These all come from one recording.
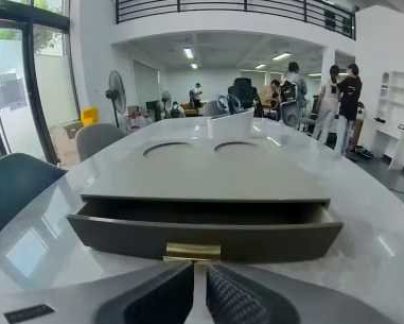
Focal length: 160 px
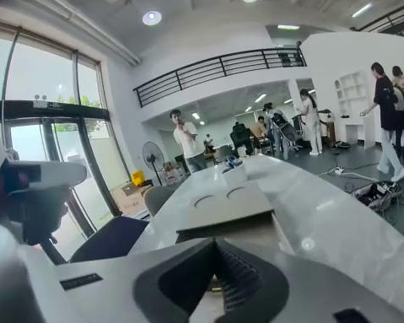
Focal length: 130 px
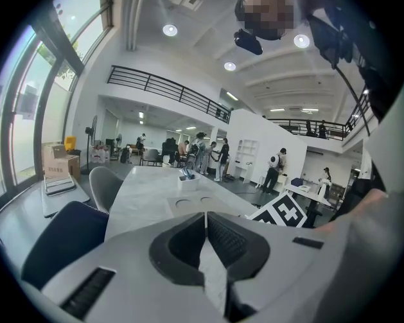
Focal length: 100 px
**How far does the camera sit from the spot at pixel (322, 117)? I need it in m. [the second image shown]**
2.65

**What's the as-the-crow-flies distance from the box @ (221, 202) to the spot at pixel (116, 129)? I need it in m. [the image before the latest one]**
3.70

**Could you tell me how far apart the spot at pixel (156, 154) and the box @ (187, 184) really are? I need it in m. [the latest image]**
2.63

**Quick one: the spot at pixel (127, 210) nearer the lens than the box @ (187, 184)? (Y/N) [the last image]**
Y

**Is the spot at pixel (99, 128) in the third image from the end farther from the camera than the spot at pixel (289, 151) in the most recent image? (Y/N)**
N

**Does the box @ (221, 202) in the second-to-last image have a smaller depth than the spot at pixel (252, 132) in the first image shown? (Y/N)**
Y

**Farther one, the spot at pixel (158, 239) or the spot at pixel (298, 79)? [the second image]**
spot at pixel (298, 79)

